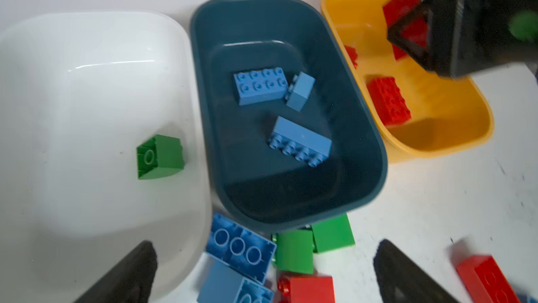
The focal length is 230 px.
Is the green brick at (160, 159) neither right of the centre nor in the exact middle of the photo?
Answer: Yes.
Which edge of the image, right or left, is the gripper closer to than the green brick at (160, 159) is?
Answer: Right.
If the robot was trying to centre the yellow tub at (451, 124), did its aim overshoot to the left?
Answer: Yes.
